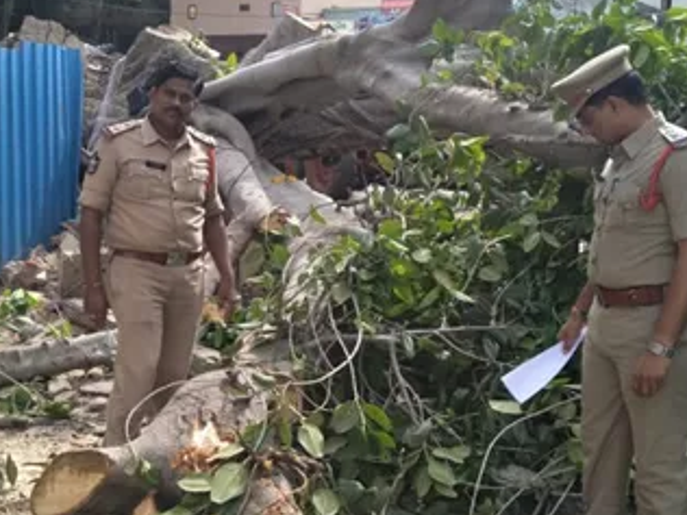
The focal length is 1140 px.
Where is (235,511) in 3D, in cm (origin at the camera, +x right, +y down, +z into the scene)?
(-30, 71, 315)

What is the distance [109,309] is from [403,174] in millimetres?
1575

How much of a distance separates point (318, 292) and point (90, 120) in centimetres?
663

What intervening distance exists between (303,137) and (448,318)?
463cm

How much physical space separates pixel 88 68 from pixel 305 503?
29.7ft

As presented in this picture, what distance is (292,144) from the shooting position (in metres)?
8.86

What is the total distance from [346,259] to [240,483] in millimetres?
1348

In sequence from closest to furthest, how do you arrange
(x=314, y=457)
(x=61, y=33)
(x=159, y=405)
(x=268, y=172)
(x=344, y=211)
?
(x=314, y=457) → (x=159, y=405) → (x=344, y=211) → (x=268, y=172) → (x=61, y=33)

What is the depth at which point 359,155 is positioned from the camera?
30.7ft

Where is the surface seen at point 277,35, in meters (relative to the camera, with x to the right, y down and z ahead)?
(-0.55, -1.85, 9.54)

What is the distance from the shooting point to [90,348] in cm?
552

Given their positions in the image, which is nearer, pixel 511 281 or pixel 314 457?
pixel 314 457

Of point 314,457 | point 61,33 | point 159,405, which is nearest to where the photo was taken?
point 314,457

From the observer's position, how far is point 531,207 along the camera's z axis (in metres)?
4.54

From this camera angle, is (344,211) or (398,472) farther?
(344,211)

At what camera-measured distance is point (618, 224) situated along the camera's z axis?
321 cm

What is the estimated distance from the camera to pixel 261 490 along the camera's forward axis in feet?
10.5

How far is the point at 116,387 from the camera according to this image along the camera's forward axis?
406cm

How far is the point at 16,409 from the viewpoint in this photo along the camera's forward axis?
527cm

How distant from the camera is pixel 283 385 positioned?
3734mm

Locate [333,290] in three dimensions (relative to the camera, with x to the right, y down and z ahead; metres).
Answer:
(-0.04, 0.12, 4.25)

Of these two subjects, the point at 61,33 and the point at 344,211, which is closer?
the point at 344,211

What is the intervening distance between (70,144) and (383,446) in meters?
6.38
